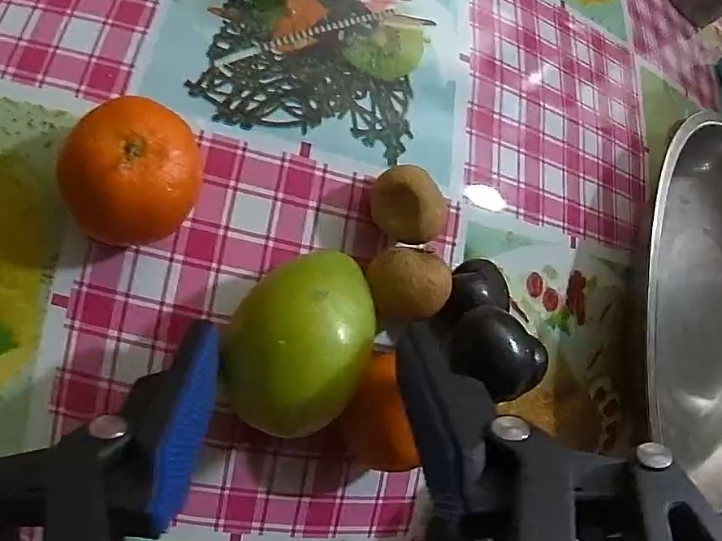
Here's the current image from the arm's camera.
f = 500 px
range the orange near (x=380, y=417) to the green fruit near (x=295, y=360) ... 0.031 meters
